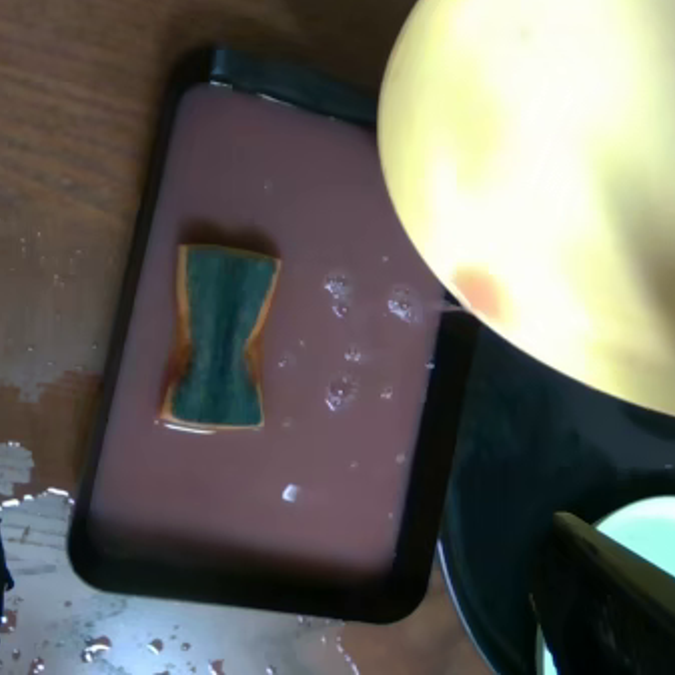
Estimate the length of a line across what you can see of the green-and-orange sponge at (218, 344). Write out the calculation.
Physical span ≈ 9.2 cm
Opposite edges: (210, 428), (229, 247)
Span in pixels = √((229 − 210)² + (428 − 247)²) = 182 px
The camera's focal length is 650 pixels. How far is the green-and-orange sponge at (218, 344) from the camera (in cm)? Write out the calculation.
Depth = focal length × physical span / span in pixels = 650 × 9.2 / 182 = 32.9 cm
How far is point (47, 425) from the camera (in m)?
0.339
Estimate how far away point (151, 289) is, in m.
0.347
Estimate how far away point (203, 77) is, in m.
0.351
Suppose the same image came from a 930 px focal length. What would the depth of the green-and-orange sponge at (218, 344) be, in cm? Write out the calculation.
Depth = focal length × physical span / span in pixels = 930 × 9.2 / 182 = 47.0 cm
